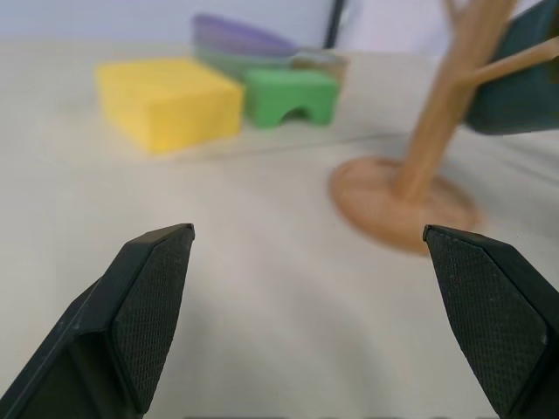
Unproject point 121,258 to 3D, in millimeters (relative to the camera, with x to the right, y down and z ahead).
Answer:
(-33, 10, 72)

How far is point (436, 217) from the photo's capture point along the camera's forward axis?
27.2cm

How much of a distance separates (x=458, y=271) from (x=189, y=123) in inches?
10.64

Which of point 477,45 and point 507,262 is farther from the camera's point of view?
point 477,45

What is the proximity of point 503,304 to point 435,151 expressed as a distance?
0.673ft

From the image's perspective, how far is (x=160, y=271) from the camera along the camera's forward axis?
0.077 metres

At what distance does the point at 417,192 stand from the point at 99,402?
259mm

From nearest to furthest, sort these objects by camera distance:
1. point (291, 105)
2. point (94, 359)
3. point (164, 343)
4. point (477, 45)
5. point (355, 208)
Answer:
point (94, 359), point (164, 343), point (477, 45), point (355, 208), point (291, 105)

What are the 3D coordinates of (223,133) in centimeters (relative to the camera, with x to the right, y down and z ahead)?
(-5.5, -7.6, 33.9)

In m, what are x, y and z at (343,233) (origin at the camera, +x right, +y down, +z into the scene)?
(0.048, 0.017, 0.257)

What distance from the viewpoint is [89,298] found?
2.47 inches

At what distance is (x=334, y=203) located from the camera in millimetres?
284

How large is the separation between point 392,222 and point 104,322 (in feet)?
0.764

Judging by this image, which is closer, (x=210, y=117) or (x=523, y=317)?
(x=523, y=317)

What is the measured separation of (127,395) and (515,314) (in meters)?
0.074

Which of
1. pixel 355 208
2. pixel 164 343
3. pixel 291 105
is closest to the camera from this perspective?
pixel 164 343

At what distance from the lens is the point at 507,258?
7.2cm

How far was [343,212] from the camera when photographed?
0.270m

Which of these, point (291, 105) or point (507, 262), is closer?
point (507, 262)

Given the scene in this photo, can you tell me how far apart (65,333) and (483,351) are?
8.3 centimetres

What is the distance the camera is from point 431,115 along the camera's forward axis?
0.238 m

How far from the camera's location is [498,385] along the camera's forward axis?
6.9 centimetres

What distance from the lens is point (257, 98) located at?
1.143 ft
